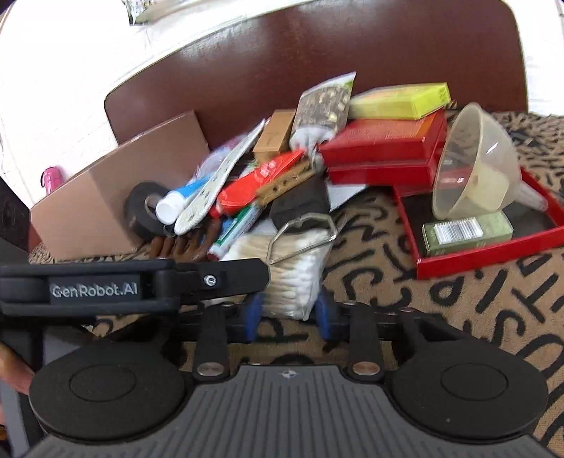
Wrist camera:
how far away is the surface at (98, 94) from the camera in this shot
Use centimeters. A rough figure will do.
45 cm
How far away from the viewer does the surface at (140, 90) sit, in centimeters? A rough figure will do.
42 cm
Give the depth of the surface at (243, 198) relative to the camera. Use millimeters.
232 mm
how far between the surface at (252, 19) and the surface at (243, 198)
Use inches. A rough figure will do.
13 in
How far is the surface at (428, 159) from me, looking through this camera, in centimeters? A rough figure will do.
18 cm
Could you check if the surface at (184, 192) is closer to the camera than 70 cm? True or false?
True
